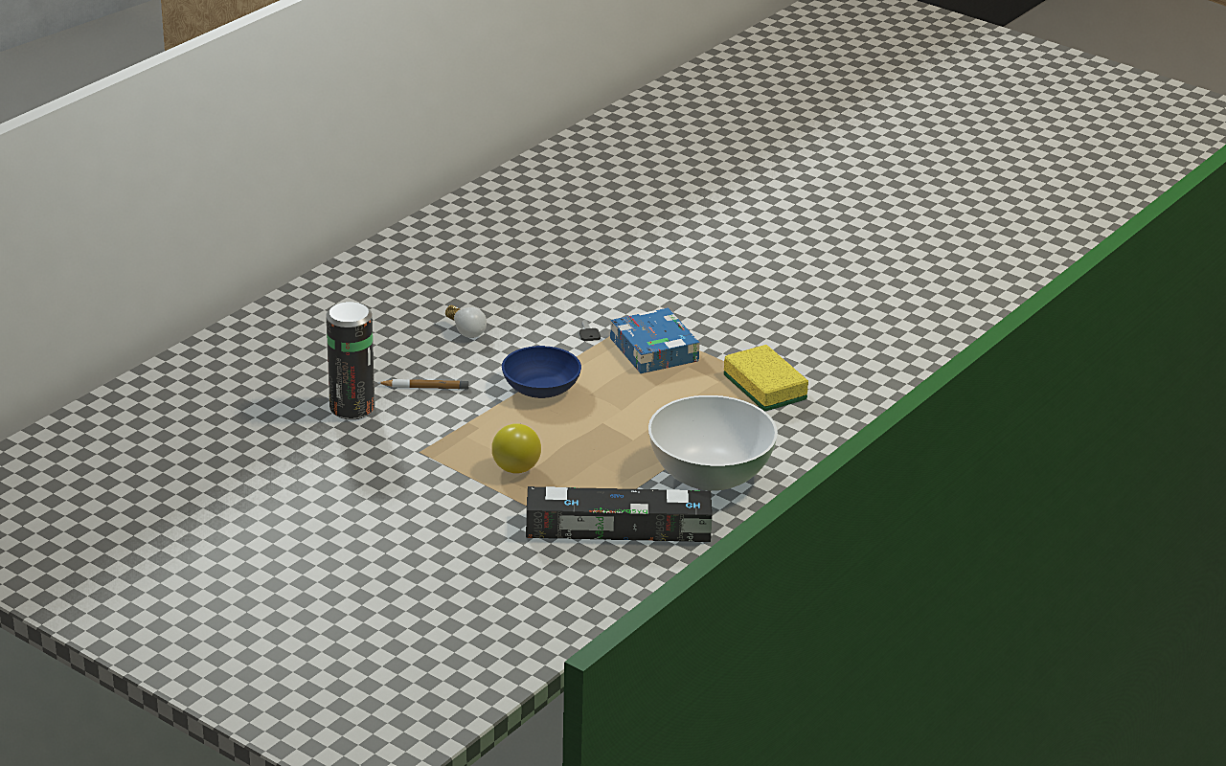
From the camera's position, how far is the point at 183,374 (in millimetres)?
3072

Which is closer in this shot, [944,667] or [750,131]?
[944,667]

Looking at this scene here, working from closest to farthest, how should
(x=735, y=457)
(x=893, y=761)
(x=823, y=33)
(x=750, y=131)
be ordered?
(x=893, y=761) < (x=735, y=457) < (x=750, y=131) < (x=823, y=33)

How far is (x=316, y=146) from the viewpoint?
3258 mm

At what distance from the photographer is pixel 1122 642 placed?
3233mm

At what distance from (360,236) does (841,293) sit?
0.645 m

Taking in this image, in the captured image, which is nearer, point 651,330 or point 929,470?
point 929,470

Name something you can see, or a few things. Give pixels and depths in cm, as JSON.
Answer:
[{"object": "ball", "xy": [516, 448], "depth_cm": 287.4}, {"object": "sponge", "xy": [765, 377], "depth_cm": 304.6}]

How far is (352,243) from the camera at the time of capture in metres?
3.389

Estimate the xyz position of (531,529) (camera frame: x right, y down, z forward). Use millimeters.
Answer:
(-90, 161, 2798)

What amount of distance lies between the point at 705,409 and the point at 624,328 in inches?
8.90

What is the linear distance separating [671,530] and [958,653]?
340mm

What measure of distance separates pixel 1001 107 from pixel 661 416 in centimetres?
107.5

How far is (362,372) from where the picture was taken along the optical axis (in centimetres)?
296.4

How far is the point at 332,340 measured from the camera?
294.2 cm

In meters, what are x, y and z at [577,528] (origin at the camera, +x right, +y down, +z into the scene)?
(-0.039, 0.159, 2.796)

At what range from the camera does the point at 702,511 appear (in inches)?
109.88

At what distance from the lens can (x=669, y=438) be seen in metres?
2.934
